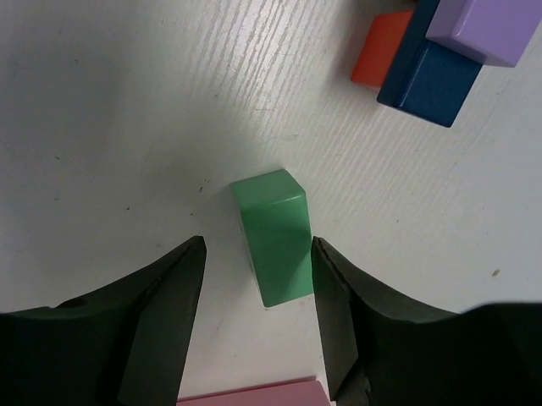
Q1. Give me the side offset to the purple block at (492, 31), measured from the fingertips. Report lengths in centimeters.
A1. right: 7 cm

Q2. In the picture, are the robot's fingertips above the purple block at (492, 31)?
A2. no

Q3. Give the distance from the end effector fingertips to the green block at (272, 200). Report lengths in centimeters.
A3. 2 cm

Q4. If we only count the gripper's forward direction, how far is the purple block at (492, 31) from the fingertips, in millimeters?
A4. 24 mm

